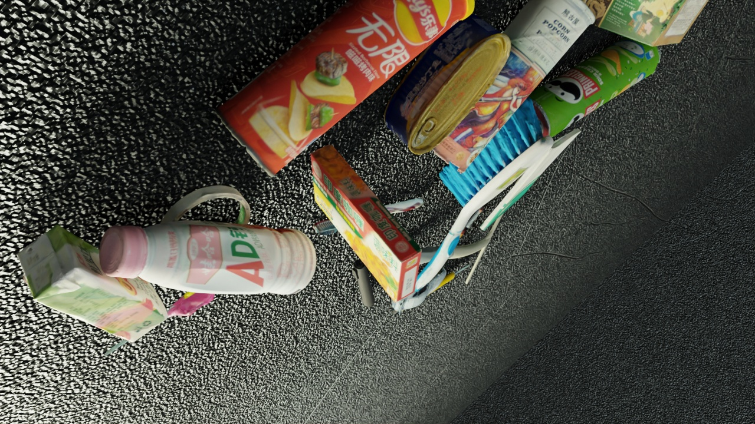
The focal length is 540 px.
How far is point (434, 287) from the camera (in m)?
1.01
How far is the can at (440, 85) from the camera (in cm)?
56.2
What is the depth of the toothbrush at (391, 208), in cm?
69.2
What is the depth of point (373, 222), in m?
0.53
